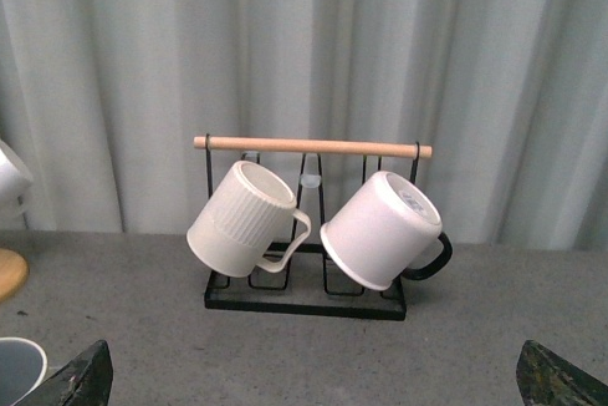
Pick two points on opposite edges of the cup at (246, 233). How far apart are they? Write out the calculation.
True span: about 11.4 cm
Endpoints: (220, 273), (283, 181)
Span in pixels = sqrt((283 - 220)^2 + (273 - 181)^2) = 112 px
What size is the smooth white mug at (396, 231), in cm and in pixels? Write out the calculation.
True span: about 11.0 cm
Endpoints: (351, 278), (428, 199)
Span in pixels = sqrt((428 - 351)^2 + (278 - 199)^2) = 110 px
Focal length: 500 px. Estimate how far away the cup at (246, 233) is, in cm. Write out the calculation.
Depth = focal length * true span / span in pixels = 500 * 11.4 / 112 = 50.9 cm
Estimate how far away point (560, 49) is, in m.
0.588
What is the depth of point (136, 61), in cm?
58.7
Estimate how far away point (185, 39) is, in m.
0.558
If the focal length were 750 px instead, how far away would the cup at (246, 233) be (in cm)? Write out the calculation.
Depth = focal length * true span / span in pixels = 750 * 11.4 / 112 = 76.3 cm
